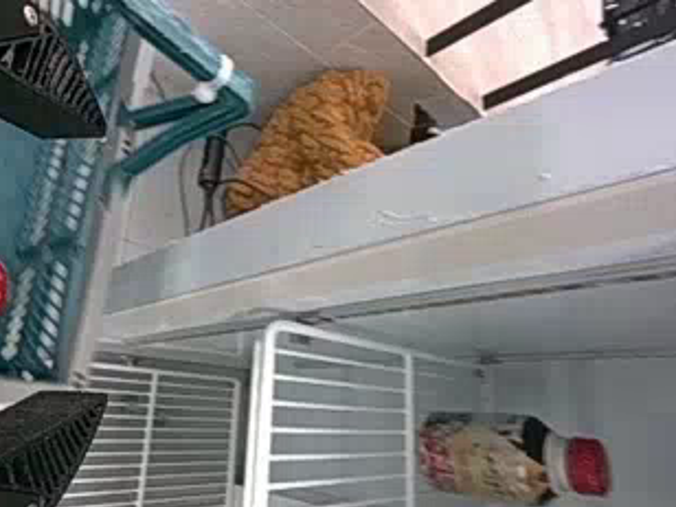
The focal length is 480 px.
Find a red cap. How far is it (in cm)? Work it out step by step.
Position in the image: (589, 459)
Edge pixels: (589, 440), (589, 494)
Apparent size = 494 - 440 = 54 px
True size ≈ 3.6 cm
Depth = focal length · true size / apparent size = 480 · 3.6 / 54 = 32.0 cm
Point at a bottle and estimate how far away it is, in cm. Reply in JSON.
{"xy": [494, 455], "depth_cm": 34.9}
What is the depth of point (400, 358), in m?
0.430
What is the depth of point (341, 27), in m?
1.028
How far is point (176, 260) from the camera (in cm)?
32.3
